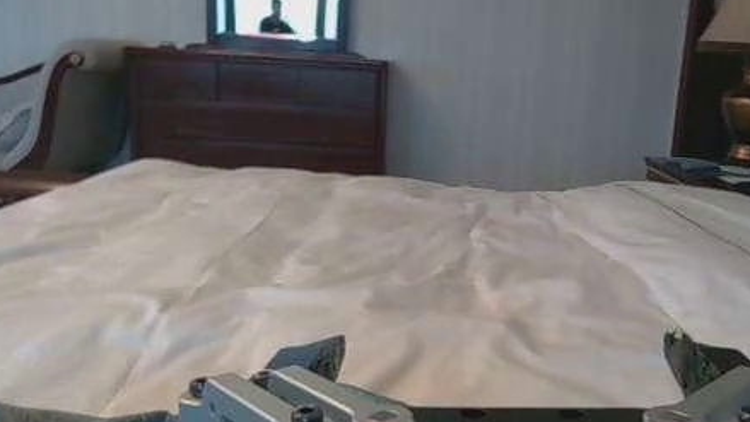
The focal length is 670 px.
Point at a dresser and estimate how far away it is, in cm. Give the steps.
Location: (210, 106)
Endpoints: (131, 103), (385, 116)
Apparent size = √((385 − 131)² + (116 − 103)²) = 254 px
Real size ≈ 114.3 cm
Depth = focal length × real size ÷ apparent size = 670 × 114.3 ÷ 254 = 301.5 cm
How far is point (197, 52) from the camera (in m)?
2.976
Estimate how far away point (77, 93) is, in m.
2.826
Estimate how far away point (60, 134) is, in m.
2.802
